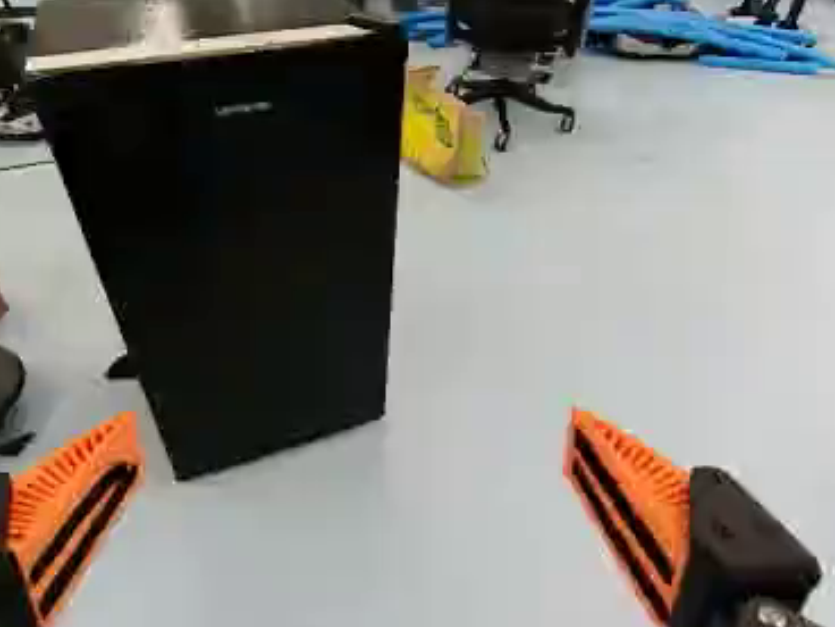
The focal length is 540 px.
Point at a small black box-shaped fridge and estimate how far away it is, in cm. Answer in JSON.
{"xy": [223, 123], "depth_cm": 65.8}
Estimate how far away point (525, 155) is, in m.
2.10
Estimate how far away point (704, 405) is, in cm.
119.7
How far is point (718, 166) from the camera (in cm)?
205.3
